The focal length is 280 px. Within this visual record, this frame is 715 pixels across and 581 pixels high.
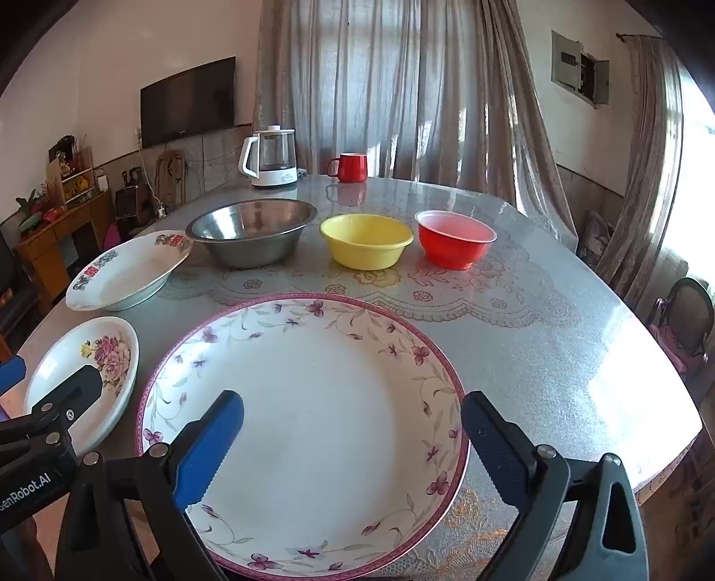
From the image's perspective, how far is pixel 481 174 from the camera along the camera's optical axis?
4.859 ft

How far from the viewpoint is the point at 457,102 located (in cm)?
128.9

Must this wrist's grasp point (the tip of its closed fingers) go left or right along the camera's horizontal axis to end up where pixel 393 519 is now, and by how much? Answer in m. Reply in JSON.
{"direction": "right", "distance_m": 0.020}

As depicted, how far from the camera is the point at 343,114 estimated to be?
4.835ft

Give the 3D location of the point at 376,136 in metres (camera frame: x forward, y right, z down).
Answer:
(1.558, 0.167, -1.178)

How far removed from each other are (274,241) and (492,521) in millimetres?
308

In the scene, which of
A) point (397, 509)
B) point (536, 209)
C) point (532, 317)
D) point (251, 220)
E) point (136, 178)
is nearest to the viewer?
point (397, 509)

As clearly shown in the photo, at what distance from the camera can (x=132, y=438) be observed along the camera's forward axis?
131 millimetres

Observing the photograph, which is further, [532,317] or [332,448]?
[532,317]

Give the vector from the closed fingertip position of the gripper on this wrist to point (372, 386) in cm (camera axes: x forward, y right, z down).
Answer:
(5.4, 1.4, 1.4)

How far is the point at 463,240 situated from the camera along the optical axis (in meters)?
0.294

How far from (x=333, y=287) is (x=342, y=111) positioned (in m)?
1.749

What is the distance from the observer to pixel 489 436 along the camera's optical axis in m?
0.079

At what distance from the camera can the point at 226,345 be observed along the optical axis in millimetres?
196

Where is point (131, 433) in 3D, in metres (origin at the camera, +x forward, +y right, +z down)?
(0.134, -0.156, 0.085)

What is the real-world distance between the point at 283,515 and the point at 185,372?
0.117 metres

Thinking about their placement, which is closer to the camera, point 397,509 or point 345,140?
point 397,509

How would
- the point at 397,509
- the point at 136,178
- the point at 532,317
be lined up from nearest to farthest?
the point at 397,509 → the point at 532,317 → the point at 136,178

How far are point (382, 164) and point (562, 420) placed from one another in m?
1.883

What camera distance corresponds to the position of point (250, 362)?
0.192 metres

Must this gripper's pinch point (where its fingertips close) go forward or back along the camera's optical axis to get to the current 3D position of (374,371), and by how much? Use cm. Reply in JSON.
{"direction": "forward", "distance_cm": 6.4}

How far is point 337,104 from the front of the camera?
1427mm

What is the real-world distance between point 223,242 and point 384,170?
174.2cm

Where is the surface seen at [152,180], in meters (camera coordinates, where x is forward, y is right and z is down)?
(1.737, -1.755, -1.166)

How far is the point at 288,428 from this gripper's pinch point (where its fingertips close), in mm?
59

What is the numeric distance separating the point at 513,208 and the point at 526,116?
128.9cm

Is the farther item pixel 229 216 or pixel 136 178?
pixel 136 178
